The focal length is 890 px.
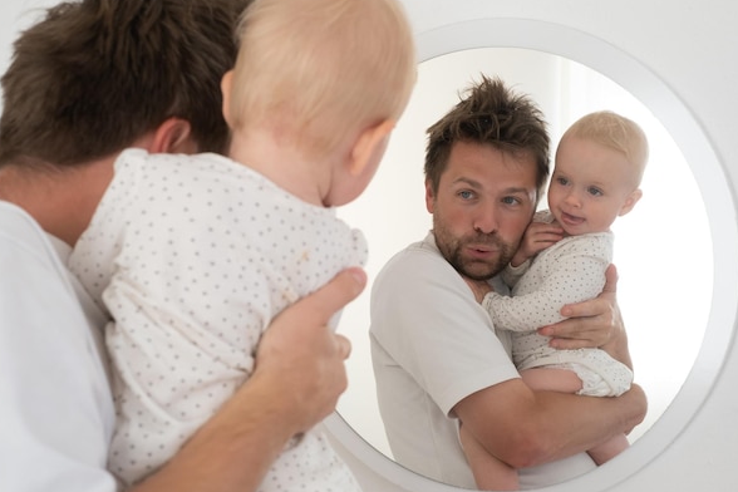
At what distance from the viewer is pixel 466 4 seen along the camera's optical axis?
1599mm

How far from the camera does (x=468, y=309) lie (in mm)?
1478

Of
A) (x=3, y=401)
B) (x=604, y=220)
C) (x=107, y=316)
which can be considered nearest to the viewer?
(x=3, y=401)

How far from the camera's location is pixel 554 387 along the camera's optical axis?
1.44 metres

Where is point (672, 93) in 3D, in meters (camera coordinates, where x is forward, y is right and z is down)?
(1.50, 0.51, -0.26)

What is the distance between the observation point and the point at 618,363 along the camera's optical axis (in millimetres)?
1462

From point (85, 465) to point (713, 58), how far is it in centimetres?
123

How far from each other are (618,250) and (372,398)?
0.49 metres

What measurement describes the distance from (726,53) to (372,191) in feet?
2.14

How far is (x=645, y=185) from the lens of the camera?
1456 mm

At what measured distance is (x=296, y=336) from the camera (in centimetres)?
95

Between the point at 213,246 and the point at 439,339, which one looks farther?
the point at 439,339

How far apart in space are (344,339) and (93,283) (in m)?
0.30

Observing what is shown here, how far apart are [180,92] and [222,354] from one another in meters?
0.37

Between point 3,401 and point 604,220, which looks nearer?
point 3,401

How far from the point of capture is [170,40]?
3.61ft

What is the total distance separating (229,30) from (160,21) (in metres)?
0.09

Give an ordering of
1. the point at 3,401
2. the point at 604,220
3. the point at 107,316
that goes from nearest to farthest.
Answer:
the point at 3,401, the point at 107,316, the point at 604,220

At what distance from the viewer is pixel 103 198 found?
0.94 meters

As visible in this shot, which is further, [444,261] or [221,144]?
[444,261]

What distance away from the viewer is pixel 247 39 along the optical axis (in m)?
0.96

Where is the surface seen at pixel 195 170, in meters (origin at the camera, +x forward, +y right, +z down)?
(0.93, -0.18, -0.08)

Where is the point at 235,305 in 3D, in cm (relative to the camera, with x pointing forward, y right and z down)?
(90, -14, 6)
